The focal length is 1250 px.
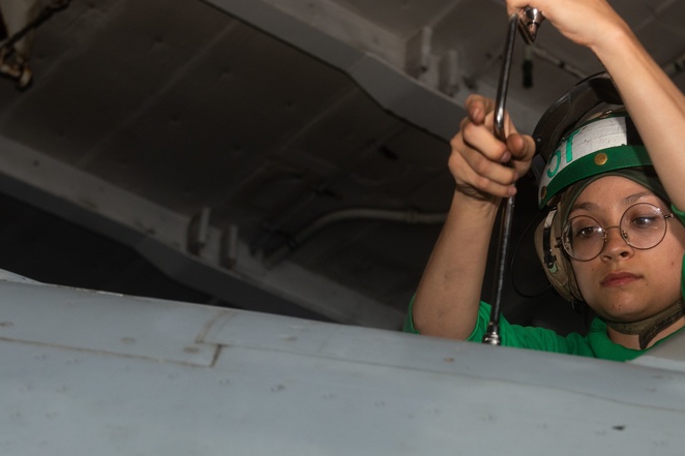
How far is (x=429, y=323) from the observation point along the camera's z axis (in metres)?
2.53

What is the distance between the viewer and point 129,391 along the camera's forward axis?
150cm

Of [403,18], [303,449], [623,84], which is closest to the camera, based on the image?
[303,449]

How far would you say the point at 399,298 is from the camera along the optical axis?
350 inches

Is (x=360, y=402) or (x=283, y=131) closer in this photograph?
(x=360, y=402)

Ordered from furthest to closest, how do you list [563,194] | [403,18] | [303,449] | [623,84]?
1. [403,18]
2. [563,194]
3. [623,84]
4. [303,449]

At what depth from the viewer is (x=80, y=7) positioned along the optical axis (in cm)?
656

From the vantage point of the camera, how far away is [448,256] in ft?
8.17

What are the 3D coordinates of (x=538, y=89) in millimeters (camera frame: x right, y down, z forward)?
(1080, -764, 6858)

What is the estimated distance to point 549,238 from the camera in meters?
2.80

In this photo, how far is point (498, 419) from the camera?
149 centimetres

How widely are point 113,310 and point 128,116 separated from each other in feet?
18.7

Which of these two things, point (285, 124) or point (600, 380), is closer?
point (600, 380)

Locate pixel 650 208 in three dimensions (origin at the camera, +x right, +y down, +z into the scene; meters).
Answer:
(0.63, -0.04, 2.52)

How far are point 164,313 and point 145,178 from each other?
614 cm

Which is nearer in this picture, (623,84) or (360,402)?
(360,402)

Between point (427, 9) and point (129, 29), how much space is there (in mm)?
1574

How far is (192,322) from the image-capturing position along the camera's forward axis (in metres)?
1.67

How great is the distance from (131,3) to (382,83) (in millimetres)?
1340

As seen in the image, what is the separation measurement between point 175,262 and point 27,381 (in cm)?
650

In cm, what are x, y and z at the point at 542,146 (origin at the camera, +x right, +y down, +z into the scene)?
(46, -19, 286)

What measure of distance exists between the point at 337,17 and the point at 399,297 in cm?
301

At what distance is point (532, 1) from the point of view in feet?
6.89
